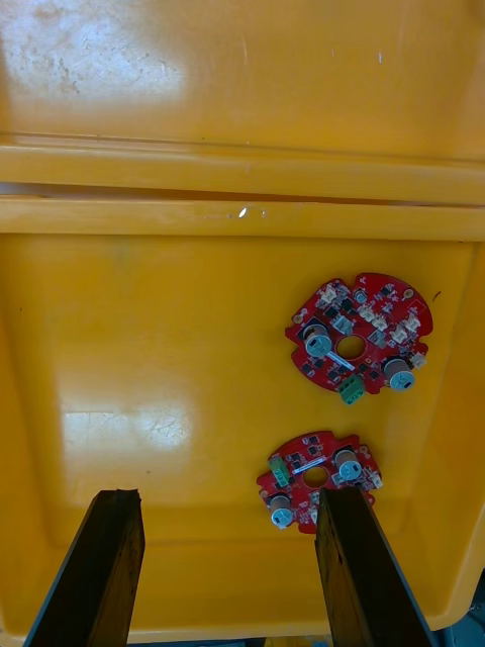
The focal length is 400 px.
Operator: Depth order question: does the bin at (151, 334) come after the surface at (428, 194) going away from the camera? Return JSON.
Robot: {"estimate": true}
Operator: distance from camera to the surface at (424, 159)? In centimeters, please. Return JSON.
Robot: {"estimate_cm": 22.8}
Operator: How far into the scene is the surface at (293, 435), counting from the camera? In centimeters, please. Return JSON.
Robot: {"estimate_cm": 29.8}
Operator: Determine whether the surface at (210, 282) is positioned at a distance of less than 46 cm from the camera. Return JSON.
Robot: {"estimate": true}
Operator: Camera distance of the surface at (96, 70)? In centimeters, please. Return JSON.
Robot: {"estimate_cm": 20.4}
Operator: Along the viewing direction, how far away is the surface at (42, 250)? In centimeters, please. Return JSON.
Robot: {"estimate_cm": 23.5}
